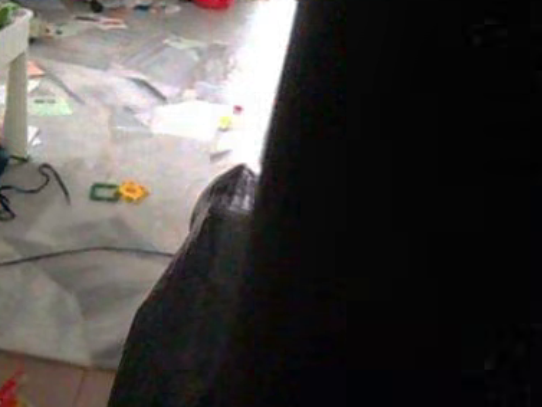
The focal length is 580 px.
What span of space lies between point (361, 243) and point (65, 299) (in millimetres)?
1206

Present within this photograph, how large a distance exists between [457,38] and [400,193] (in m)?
0.014

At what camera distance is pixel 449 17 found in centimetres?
4.7

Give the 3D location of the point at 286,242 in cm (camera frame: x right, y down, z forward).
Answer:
(0.2, 0.4, 5.7)

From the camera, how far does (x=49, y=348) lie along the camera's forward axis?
1.072m

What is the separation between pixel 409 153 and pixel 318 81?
0.033 feet

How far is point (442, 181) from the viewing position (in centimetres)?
5.2

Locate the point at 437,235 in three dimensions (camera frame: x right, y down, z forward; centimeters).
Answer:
(1.5, 0.3, 5.4)

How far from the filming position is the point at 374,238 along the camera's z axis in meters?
0.055

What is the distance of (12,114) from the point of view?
1437 mm

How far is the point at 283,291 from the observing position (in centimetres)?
5.8

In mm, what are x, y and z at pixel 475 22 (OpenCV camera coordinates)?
(17, -15, 47)

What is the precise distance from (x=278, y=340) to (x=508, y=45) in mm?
35

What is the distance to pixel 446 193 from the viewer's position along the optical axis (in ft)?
0.171

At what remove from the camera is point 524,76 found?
4.8cm

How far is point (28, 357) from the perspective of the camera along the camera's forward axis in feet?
3.440
